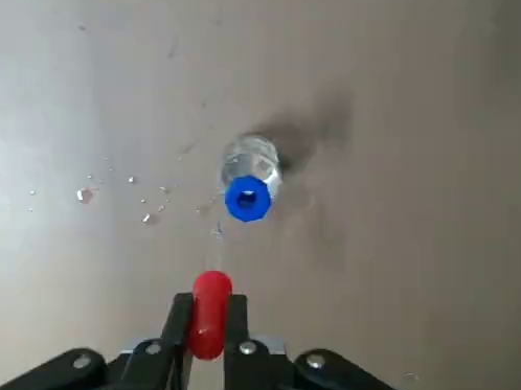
(1) How should the TCP move vertically in its camera image, up or down, to point straight at the blue plastic collar @ x=251, y=180?
a. up b. down
Solution: a
(2) How much more must the gripper move forward for its fingers to be level with the blue plastic collar @ x=251, y=180?
a. 15.8 centimetres b. 10.4 centimetres
Solution: a
(3) Estimate the left/right move needed to align the gripper with the blue plastic collar @ x=251, y=180.
a. left: 2.1 centimetres b. right: 2.1 centimetres
Solution: b
